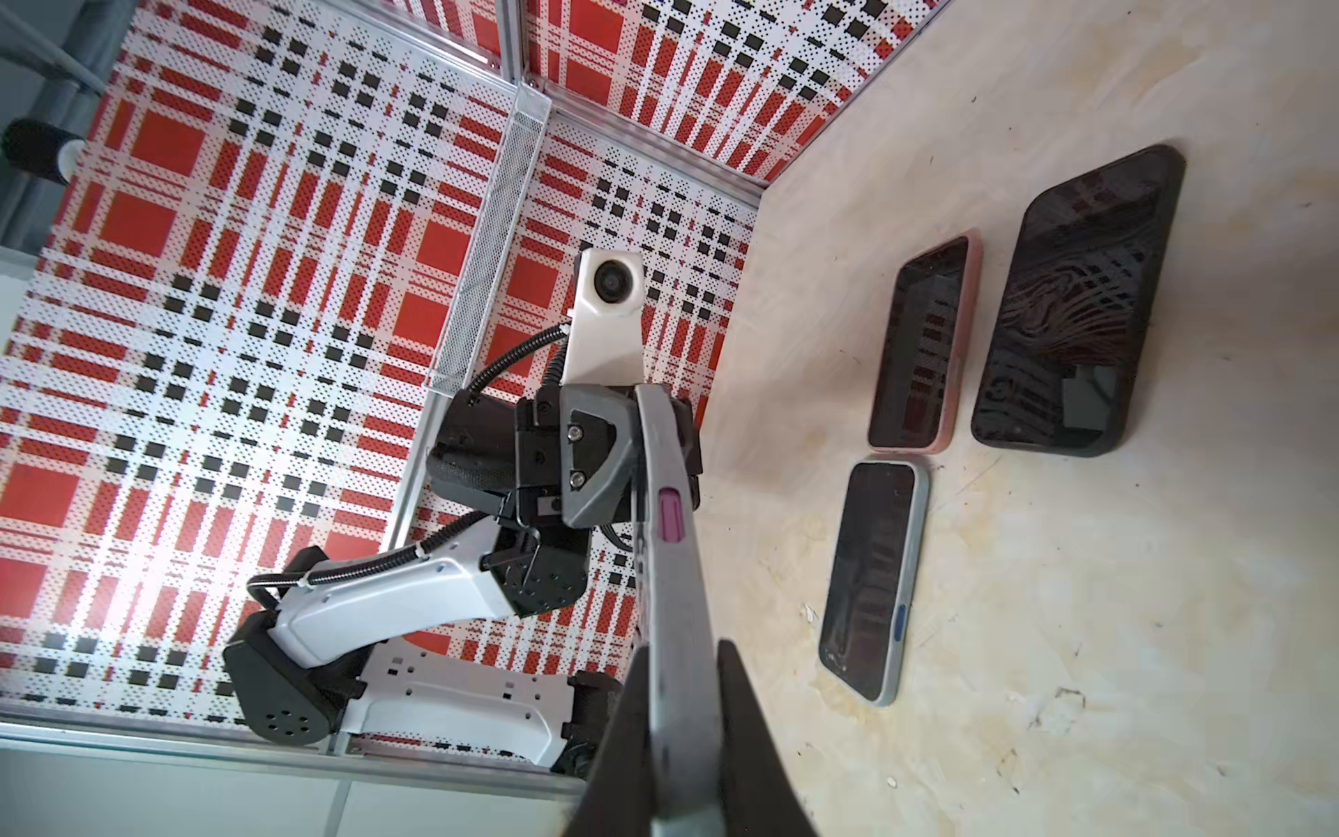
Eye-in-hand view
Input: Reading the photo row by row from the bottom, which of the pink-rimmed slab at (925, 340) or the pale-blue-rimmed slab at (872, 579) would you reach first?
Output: The pale-blue-rimmed slab
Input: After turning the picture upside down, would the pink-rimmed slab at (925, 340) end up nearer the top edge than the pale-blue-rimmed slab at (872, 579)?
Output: No
